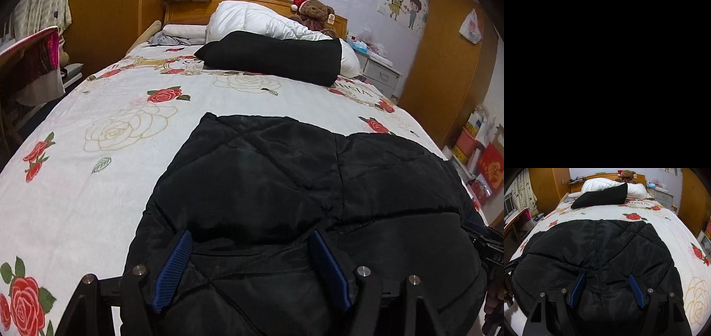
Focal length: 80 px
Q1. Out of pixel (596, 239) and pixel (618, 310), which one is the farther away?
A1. pixel (596, 239)

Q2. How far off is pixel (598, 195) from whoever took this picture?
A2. about 550 mm

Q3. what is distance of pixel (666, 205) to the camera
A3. about 835 mm

